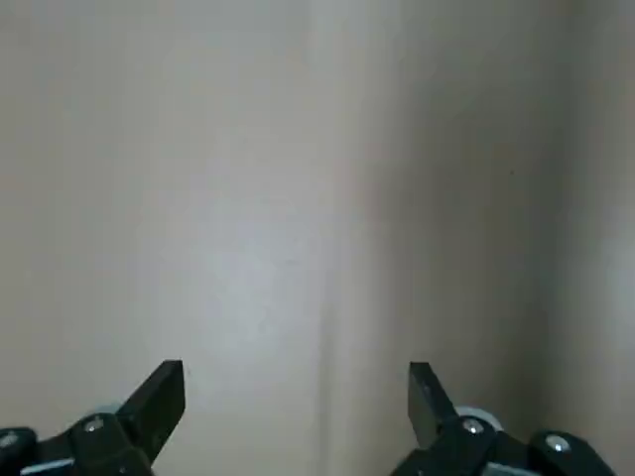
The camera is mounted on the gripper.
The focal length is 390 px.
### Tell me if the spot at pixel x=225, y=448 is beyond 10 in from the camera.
yep

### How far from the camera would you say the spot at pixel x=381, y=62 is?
22.2 in

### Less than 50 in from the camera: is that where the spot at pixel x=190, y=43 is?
yep

